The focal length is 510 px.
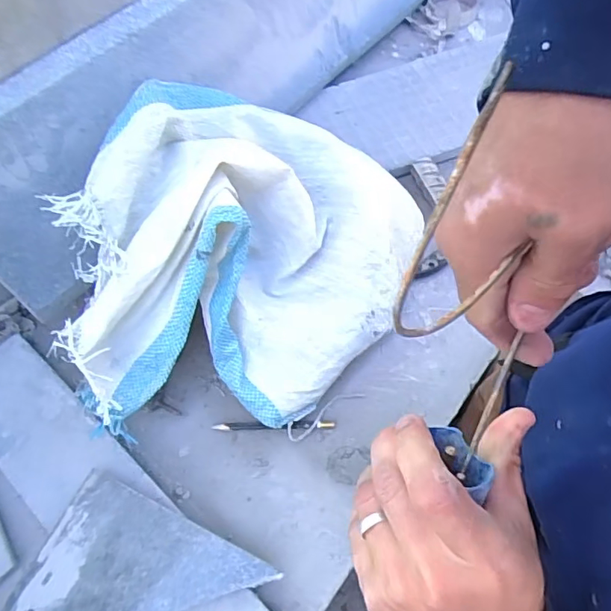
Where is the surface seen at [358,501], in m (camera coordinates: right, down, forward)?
(0.026, 0.098, 0.256)

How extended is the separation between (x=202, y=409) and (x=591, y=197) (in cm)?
45.3

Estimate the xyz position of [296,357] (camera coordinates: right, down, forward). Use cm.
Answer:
(-0.8, 5.1, 50.1)

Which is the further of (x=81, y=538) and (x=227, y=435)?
(x=227, y=435)

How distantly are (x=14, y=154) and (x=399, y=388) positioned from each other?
17.22 inches

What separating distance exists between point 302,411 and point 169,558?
0.173 m

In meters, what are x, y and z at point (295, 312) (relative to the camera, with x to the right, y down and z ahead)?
(-0.010, 0.007, 0.528)

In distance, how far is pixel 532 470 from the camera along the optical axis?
13.02 inches

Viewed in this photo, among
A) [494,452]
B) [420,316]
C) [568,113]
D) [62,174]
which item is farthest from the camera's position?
[420,316]

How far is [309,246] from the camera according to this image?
534mm

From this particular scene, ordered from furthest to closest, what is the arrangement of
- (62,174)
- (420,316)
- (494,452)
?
(420,316) > (62,174) > (494,452)

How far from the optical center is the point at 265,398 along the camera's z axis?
499 millimetres

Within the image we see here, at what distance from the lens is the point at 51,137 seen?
1.580ft

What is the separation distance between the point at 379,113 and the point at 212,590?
606 mm

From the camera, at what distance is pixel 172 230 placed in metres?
0.468

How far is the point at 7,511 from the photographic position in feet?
1.585

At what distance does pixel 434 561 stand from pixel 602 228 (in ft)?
0.480

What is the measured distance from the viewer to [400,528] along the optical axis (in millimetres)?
226

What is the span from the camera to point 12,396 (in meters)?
0.525

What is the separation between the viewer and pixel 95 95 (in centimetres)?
49.9

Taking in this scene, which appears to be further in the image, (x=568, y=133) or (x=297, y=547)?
(x=297, y=547)

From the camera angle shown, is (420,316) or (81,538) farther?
(420,316)

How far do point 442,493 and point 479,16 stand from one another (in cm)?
85.7
